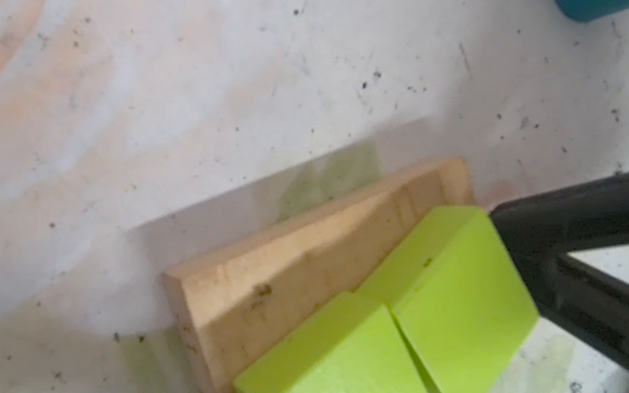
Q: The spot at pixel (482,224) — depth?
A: Roughly 11.5 cm
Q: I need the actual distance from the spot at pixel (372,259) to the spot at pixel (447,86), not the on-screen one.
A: Roughly 5.6 cm
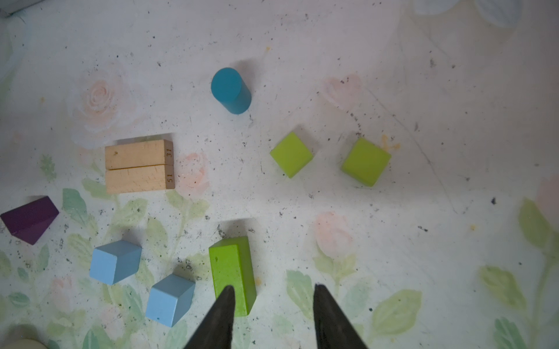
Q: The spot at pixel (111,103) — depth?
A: Roughly 23.5 cm
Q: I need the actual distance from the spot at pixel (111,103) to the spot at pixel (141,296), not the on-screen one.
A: Roughly 21.7 cm
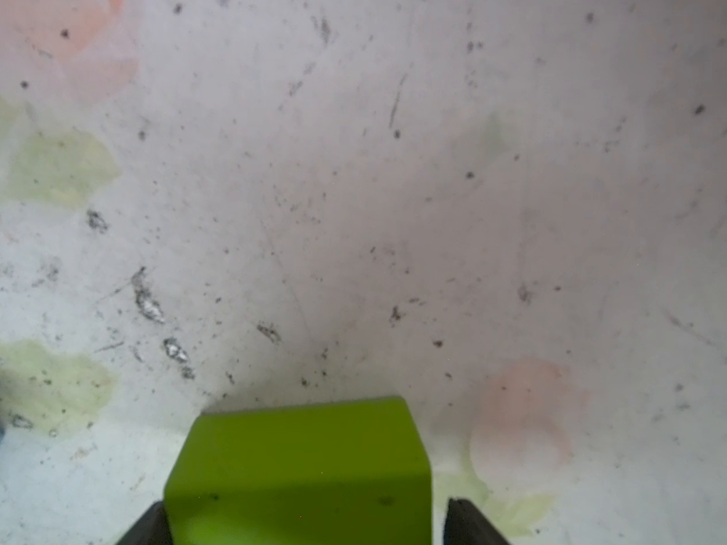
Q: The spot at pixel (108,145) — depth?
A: Roughly 8.8 cm
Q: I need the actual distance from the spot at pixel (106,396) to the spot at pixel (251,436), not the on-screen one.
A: Roughly 4.5 cm
